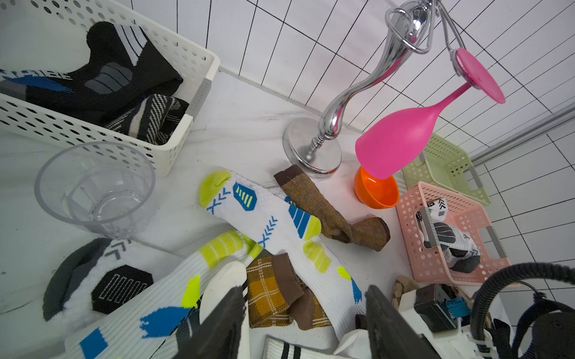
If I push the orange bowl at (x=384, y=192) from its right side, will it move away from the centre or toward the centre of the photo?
toward the centre

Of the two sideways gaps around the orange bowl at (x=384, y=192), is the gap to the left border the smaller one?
no

